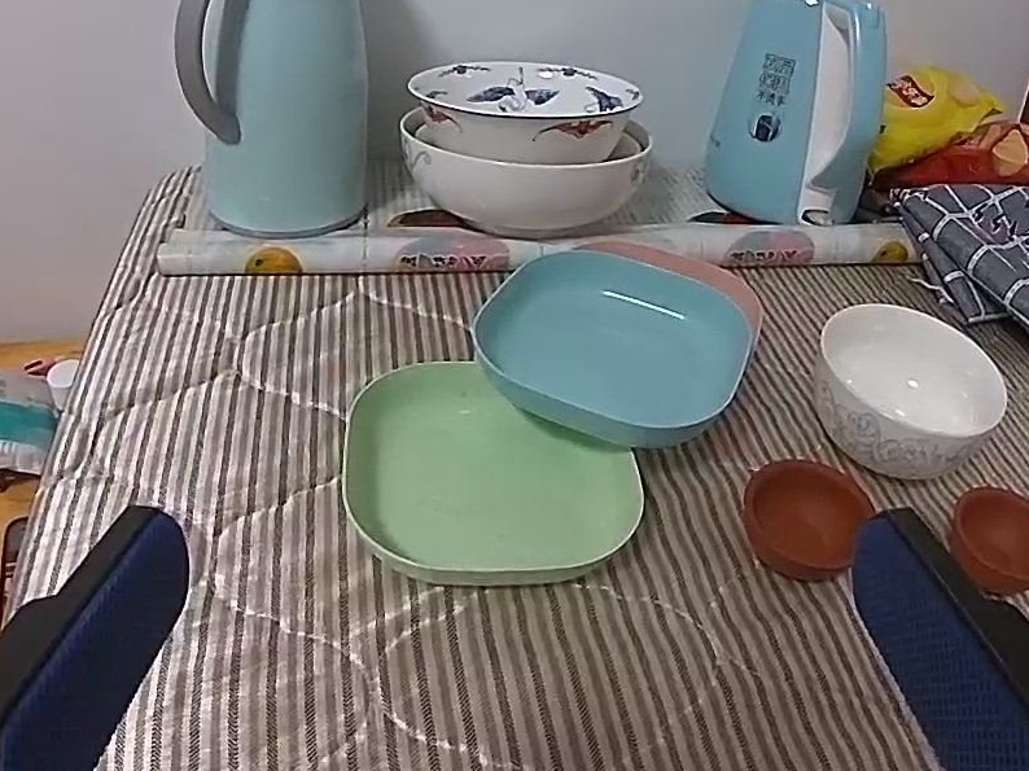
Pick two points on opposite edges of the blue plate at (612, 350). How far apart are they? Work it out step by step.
True size ≈ 14.8 cm
Opposite edges: (480, 307), (745, 377)
Apparent size = √((745 − 480)² + (377 − 307)²) = 274 px
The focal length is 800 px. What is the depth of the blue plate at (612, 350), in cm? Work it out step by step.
Distance = focal length × true size / apparent size = 800 × 14.8 / 274 = 43.2 cm
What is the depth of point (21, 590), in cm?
30.3
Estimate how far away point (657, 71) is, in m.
0.720
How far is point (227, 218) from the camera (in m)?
0.569
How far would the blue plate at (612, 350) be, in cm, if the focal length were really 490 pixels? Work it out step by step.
Distance = focal length × true size / apparent size = 490 × 14.8 / 274 = 26.5 cm
